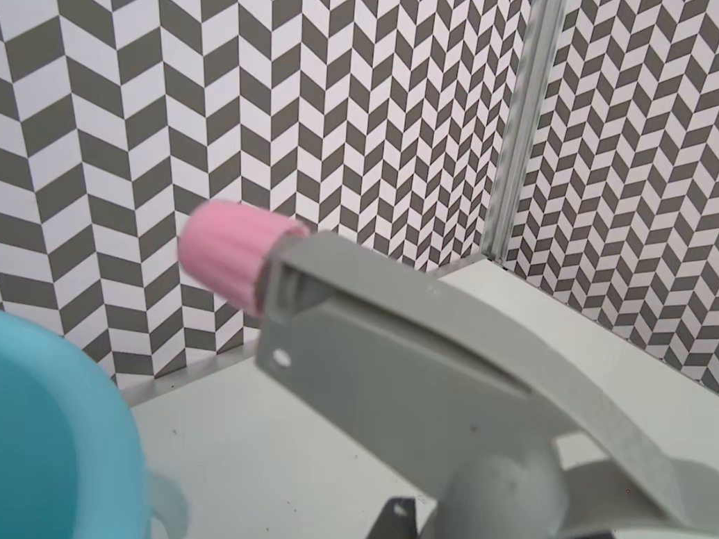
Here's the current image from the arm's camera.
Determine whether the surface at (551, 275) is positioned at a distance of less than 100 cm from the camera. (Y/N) Y.
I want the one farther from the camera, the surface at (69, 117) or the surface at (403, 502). surface at (69, 117)
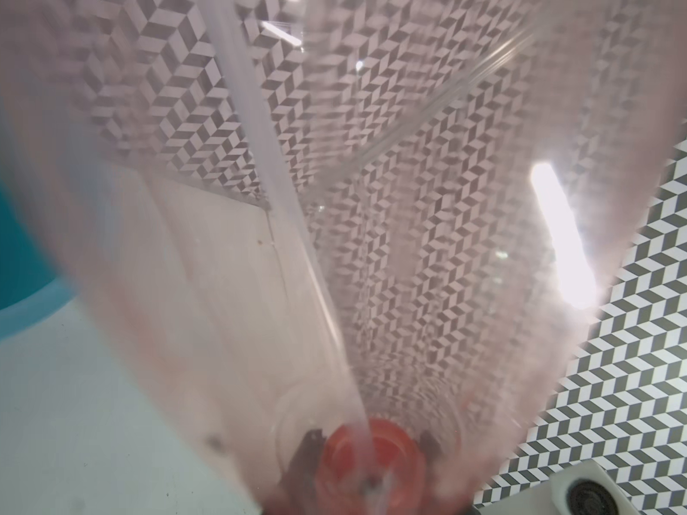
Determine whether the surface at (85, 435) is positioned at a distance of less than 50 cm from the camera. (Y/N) Y.
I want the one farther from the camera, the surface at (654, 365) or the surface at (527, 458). surface at (527, 458)
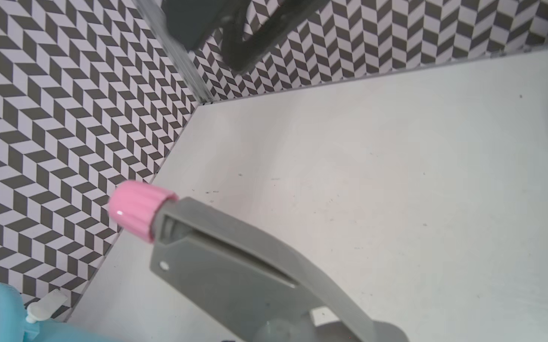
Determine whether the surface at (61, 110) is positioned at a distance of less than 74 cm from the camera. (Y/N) Y.
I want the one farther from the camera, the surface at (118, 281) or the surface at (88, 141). surface at (88, 141)
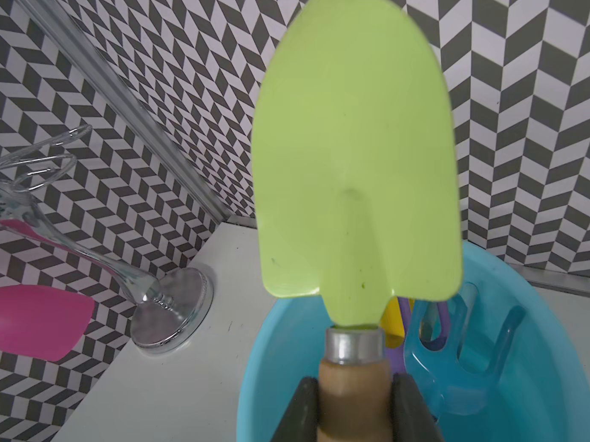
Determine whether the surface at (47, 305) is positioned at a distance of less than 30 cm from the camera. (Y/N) N.
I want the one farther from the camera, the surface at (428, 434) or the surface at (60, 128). surface at (60, 128)
